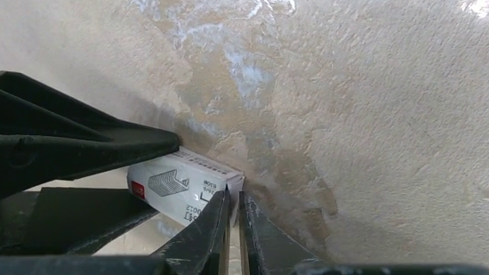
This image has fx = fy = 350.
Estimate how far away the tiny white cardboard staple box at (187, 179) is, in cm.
16.5
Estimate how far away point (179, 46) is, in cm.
16.4
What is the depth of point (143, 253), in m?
0.22
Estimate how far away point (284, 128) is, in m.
0.14
